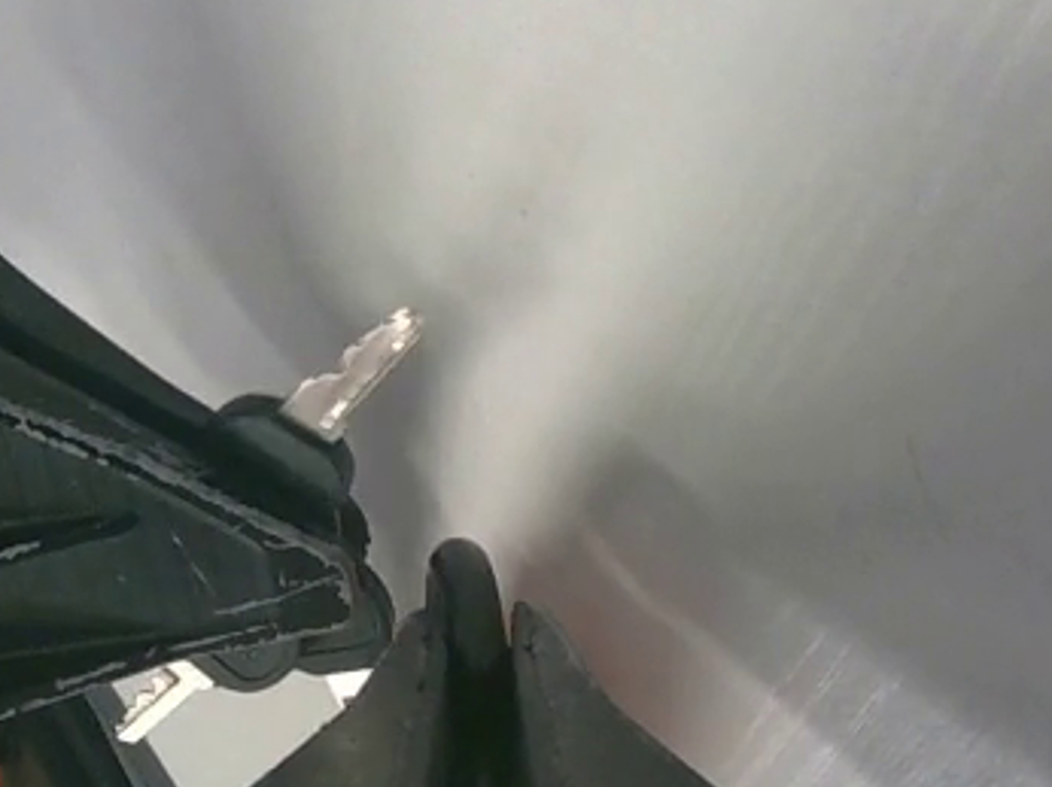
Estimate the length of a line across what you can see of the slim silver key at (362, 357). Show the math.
Real size ≈ 2.3 cm
Opposite edges: (305, 429), (400, 310)
Size in pixels = sqrt((400 - 305)^2 + (429 - 310)^2) = 152 px
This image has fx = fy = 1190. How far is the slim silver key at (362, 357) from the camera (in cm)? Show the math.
Distance from the camera = focal length * real size / size in pixels = 1190 * 2.3 / 152 = 18.0 cm
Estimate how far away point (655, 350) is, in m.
0.146
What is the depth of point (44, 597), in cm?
16.9
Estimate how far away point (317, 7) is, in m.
0.179
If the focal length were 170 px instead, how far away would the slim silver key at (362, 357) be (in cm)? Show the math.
Distance from the camera = focal length * real size / size in pixels = 170 * 2.3 / 152 = 2.6 cm
